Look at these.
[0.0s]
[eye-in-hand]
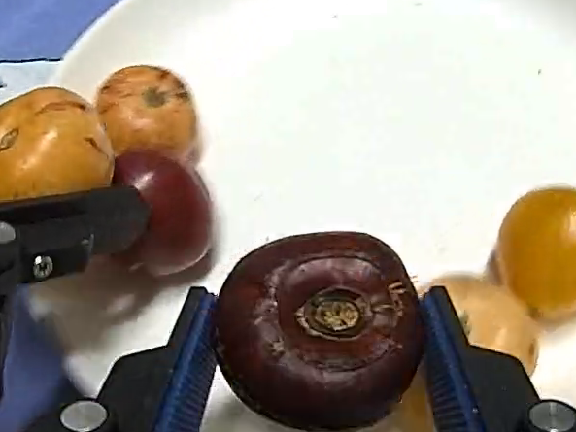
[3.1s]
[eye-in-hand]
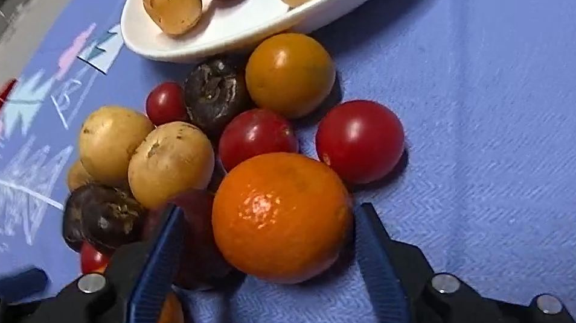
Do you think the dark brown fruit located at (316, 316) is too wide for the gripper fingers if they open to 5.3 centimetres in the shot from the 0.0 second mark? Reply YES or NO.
NO
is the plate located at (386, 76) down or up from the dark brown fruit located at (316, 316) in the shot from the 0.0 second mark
up
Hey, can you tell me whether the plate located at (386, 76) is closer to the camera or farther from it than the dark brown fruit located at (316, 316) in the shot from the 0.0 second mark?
farther
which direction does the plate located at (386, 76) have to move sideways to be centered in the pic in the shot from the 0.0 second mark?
left
